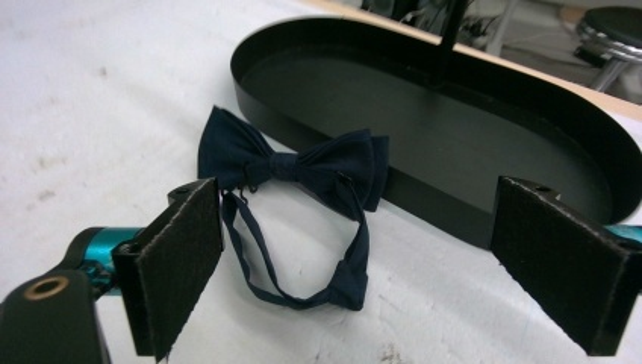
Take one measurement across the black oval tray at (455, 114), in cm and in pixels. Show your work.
Actual size: about 29.5 cm
Edges: (244, 41), (629, 216)
Size in the image = sqrt((629 - 244)^2 + (216 - 41)^2) = 423 px
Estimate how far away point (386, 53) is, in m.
0.32
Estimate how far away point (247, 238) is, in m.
0.19
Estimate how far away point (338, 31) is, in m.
0.32
